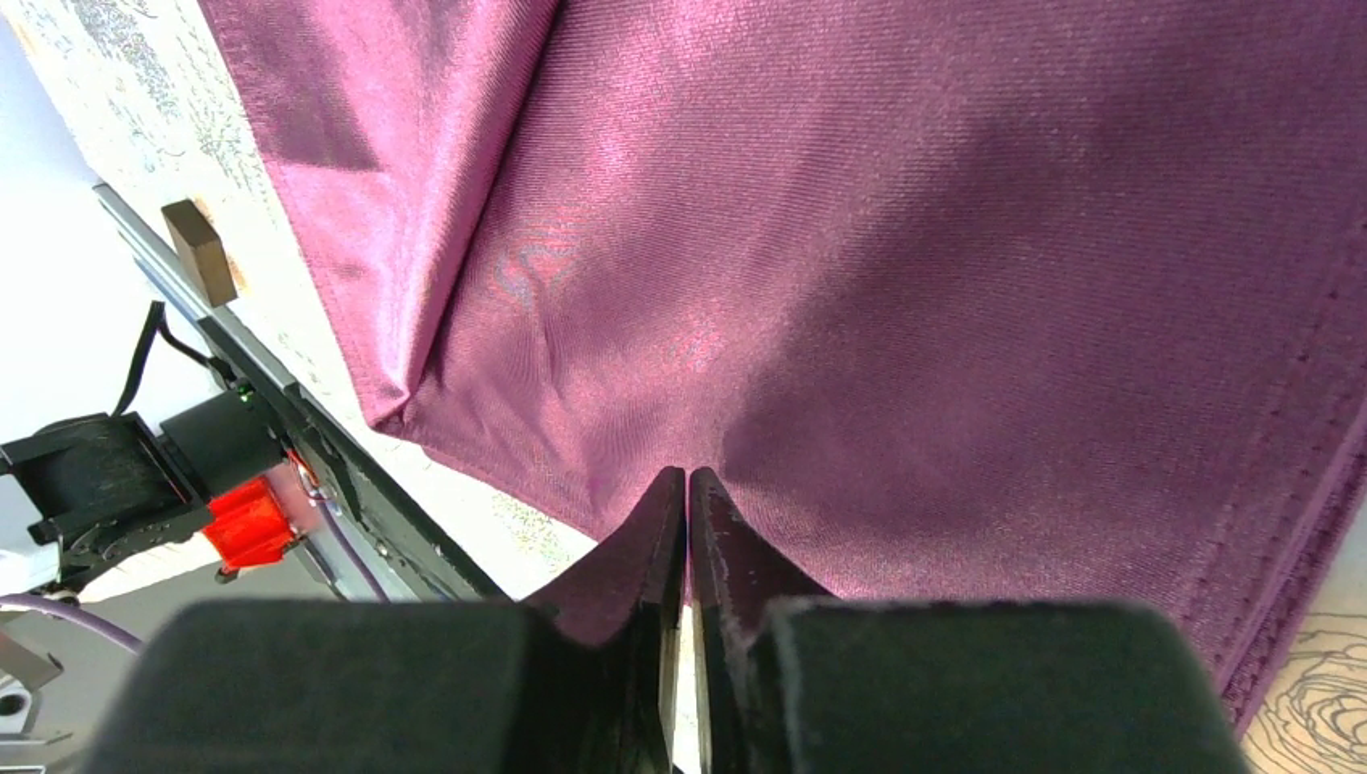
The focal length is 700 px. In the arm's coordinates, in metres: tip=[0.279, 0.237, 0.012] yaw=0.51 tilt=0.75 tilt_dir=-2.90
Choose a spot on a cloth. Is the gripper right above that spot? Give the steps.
Cloth: at (913, 257)
Where the gripper would land: (707, 463)
Error right in the picture ≈ 0.036 m
Error up in the picture ≈ 0.065 m
Picture right, in the arm's axes = (cos(yaw), sin(yaw)) = (cos(0.51), sin(0.51)) = (0.873, 0.488)
Picture up, in the arm's axes = (-sin(yaw), cos(yaw)) = (-0.488, 0.873)
Move = error right × picture right + error up × picture up = 0.036 × (0.873, 0.488) + 0.065 × (-0.488, 0.873) = (0.000, 0.074) m
Goal = tip + move = (0.279, 0.237) + (0.000, 0.074) = (0.279, 0.311) m
Distance to move = √(0.000² + 0.074²) = 0.074 m
Lined up (within 0.02 m)? 0.074 ≥ 0.02, so no
